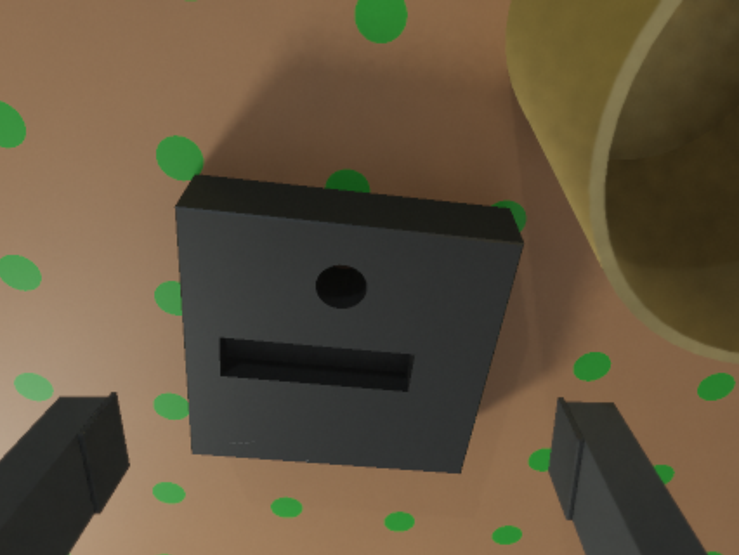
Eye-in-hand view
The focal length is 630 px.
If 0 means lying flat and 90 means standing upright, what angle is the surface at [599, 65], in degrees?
88

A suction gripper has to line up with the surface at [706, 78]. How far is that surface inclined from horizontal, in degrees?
0

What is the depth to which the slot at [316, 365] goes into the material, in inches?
0.3

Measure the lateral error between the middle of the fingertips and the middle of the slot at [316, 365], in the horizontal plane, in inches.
0.8

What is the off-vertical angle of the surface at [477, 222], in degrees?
0

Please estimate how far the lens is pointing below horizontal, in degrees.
59

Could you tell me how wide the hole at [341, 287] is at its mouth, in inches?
0.5

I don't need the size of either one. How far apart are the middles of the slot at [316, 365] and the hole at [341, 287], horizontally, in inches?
1.0

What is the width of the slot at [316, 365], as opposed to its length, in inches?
0.5

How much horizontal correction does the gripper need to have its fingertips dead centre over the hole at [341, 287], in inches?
0.3

